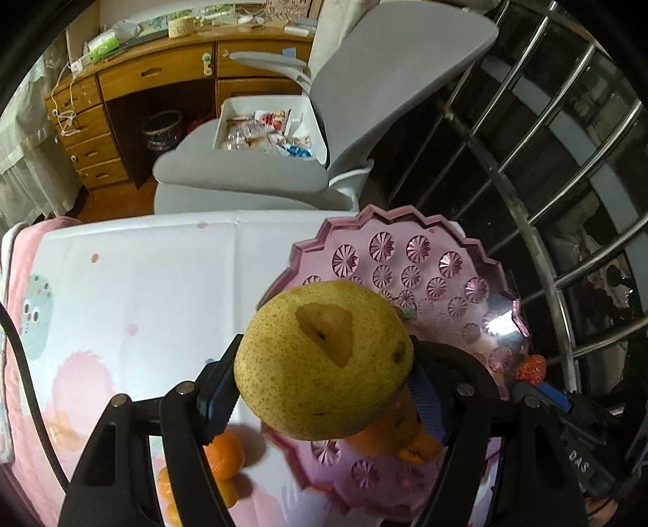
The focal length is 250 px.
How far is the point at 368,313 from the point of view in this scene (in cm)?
9.0

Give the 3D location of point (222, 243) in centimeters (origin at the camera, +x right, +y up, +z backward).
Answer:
(-10.8, 3.4, -25.3)

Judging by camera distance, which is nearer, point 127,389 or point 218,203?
point 127,389

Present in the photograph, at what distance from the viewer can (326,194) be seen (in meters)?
0.362

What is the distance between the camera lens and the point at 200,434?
0.190 ft

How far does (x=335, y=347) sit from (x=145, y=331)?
0.706ft

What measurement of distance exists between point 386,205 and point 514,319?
677mm

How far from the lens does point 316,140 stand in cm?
54.4

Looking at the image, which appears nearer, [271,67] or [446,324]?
[446,324]

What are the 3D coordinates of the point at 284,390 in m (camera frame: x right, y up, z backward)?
(-0.012, -0.035, -0.070)

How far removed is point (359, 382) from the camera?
74mm

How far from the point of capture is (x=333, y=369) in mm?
74

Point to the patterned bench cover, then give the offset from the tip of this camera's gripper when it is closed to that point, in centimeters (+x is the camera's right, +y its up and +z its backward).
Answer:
[141, 284], offset (-19.1, 2.5, -8.3)

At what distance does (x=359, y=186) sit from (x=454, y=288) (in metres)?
0.276

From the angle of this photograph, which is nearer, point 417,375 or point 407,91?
point 417,375

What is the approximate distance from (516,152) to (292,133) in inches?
22.37

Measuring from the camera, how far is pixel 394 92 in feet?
0.924

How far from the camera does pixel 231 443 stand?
0.492ft

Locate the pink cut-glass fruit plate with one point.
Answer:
(425,260)
